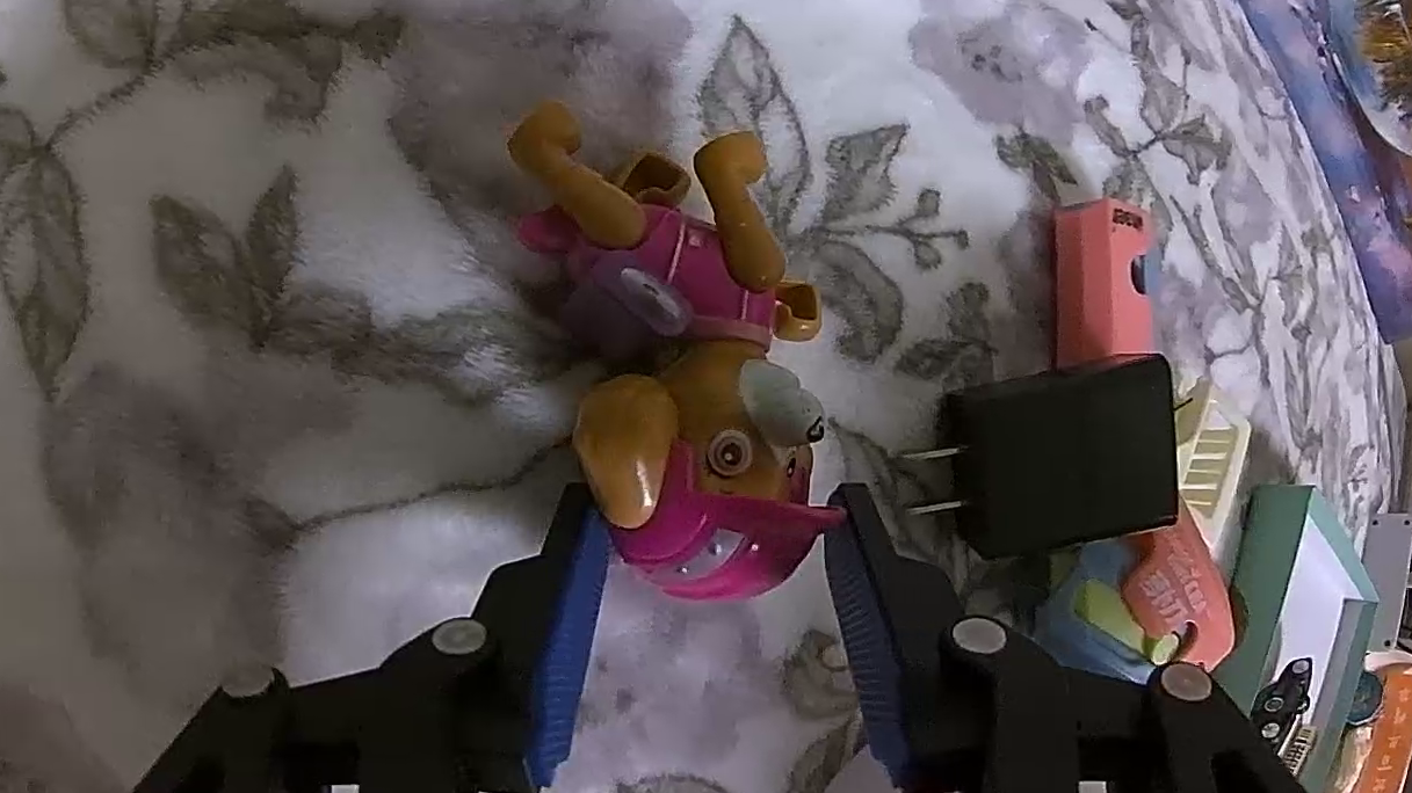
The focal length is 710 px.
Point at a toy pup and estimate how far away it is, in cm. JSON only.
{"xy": [696, 458], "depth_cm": 10.1}
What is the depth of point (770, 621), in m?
0.140
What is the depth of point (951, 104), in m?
0.177
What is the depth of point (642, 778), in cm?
12.4
